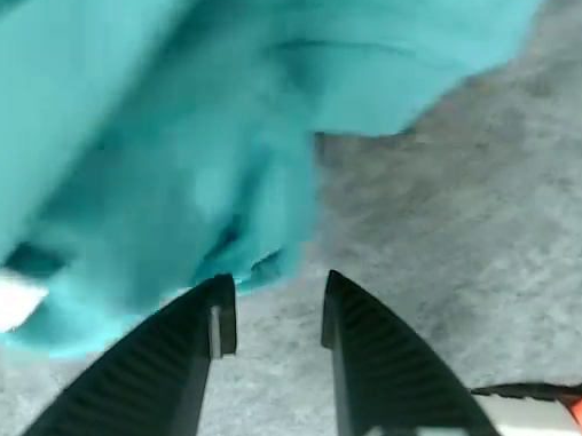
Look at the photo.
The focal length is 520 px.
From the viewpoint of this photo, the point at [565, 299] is 19.4 cm away.
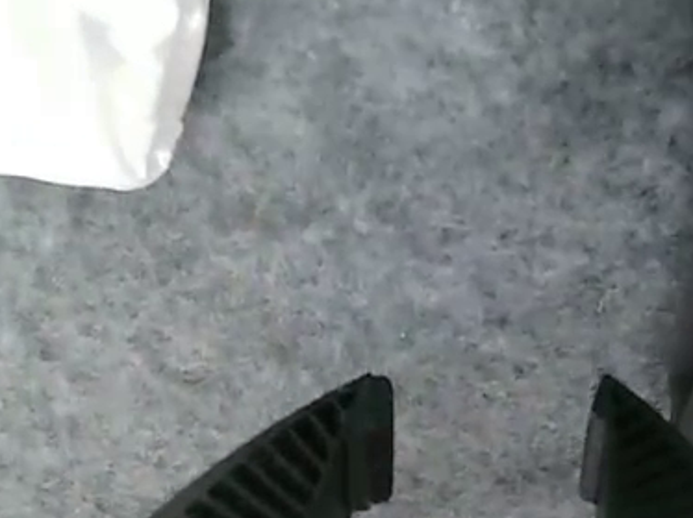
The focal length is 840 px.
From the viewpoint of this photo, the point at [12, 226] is 17.3 cm away.
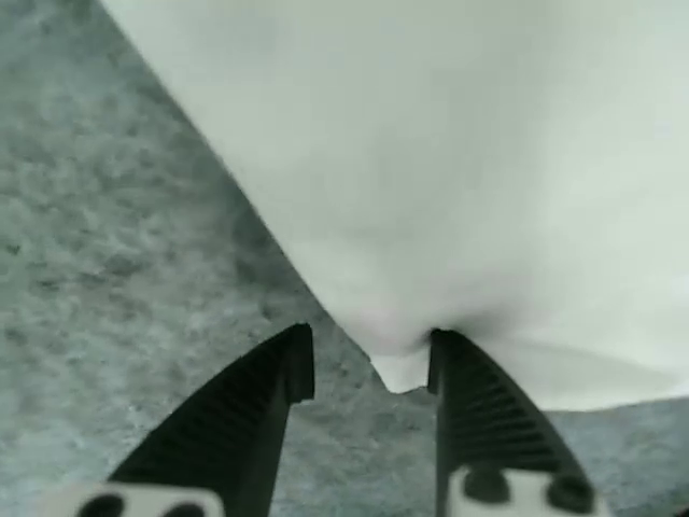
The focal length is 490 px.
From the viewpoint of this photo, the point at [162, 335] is 14.2 cm away.
